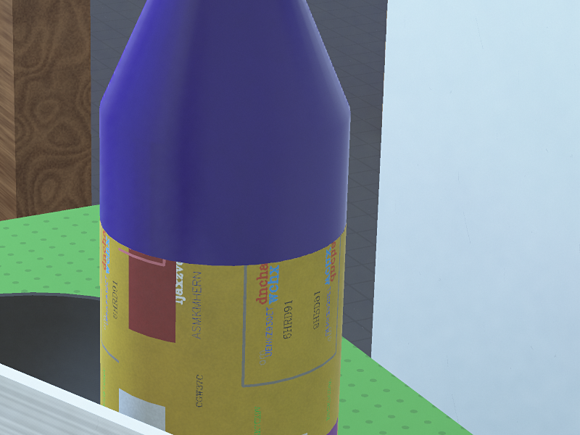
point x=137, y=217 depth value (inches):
25
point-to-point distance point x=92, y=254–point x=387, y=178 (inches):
8
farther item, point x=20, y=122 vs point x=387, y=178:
point x=20, y=122
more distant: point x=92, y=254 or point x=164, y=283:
point x=92, y=254
